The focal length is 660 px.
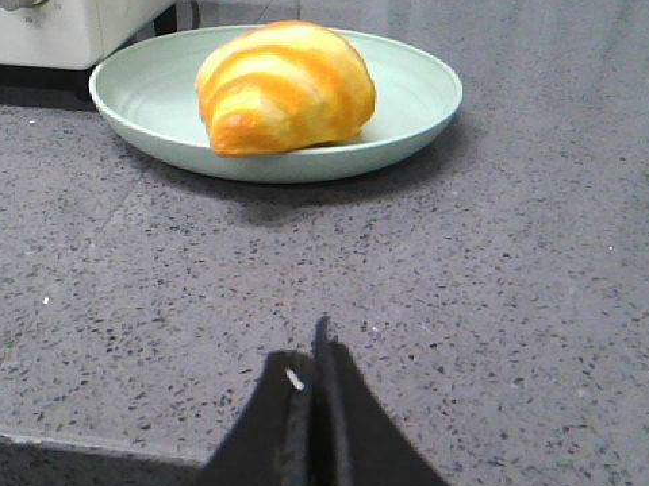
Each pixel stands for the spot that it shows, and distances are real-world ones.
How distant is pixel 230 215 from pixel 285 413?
0.658ft

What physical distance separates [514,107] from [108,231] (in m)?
0.255

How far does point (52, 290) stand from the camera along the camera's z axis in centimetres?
23.6

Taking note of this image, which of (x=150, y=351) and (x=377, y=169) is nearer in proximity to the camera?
(x=150, y=351)

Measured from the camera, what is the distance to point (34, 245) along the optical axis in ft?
0.852

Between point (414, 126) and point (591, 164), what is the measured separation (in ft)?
0.297

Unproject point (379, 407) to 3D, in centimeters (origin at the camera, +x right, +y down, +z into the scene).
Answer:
(0.7, 2.2, 9.2)

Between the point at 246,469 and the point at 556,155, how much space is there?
1.014 feet

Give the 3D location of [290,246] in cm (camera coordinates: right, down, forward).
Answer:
(-1.4, 0.1, 26.7)

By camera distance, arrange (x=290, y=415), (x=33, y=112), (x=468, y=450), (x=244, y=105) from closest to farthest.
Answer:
1. (x=290, y=415)
2. (x=468, y=450)
3. (x=244, y=105)
4. (x=33, y=112)

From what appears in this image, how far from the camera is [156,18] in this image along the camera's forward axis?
18.51 inches

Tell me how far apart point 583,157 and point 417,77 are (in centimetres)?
10.5

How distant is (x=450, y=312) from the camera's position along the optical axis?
9.31 inches

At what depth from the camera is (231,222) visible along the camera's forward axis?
0.921 feet

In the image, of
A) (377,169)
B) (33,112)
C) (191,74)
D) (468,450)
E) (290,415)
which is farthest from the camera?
(191,74)

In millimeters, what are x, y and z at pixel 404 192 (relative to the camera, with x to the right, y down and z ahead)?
(37, -24, 309)

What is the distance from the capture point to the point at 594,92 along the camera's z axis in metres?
0.431

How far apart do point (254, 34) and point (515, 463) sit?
0.205 m

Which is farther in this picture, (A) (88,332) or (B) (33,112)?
(B) (33,112)

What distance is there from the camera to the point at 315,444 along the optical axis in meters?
0.100

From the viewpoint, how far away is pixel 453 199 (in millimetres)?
306

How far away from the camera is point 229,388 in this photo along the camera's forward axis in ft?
0.661

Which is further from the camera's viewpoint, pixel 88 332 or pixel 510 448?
pixel 88 332
